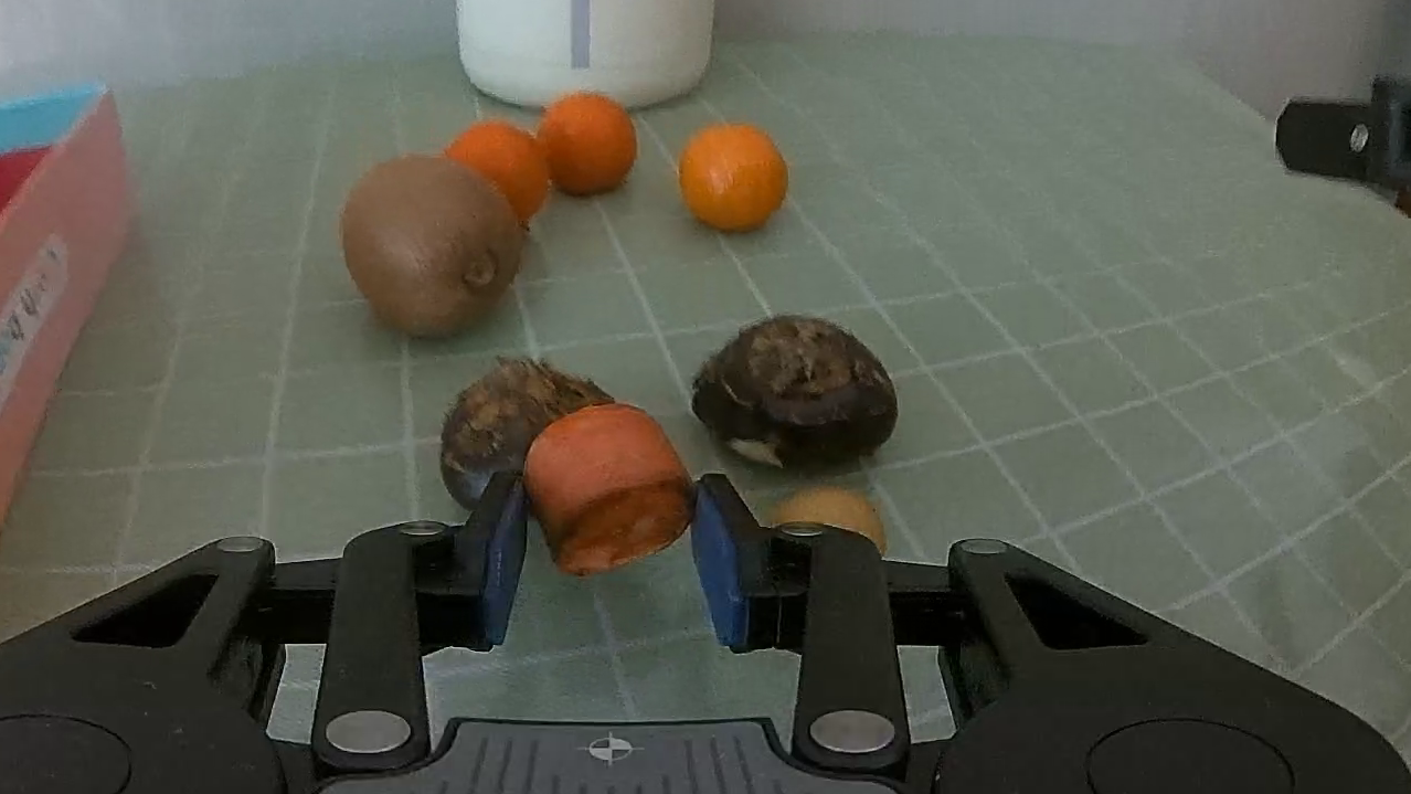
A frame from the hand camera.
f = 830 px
Q: With y measured downward from the top of the image, whose center has the higher y number, the kiwi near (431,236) or the orange carrot chunk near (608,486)?
A: the orange carrot chunk
Q: If the kiwi were nudged slightly to the left from the camera's view, would the kiwi and the dark fruit near (792,391) end up further apart or closer together?
A: further apart
Q: If you pan a magnifier downward starting at the photo's top edge, which of the kiwi or the orange carrot chunk does it pass over first?
A: the kiwi
Q: Turning the photo upside down by flipping it top to bottom, on which side would the kiwi appear, left or right?
A: left
